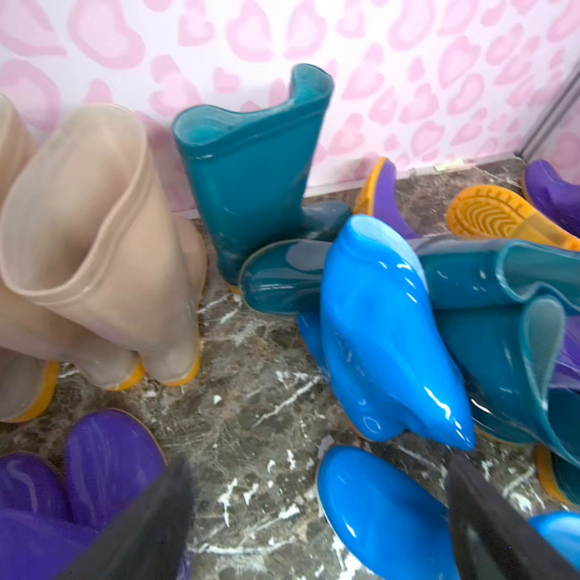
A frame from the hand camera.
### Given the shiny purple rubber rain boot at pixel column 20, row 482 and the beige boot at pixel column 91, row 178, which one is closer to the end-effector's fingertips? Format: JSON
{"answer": "beige boot"}

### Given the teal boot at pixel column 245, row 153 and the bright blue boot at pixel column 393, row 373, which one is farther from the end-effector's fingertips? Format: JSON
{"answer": "teal boot"}

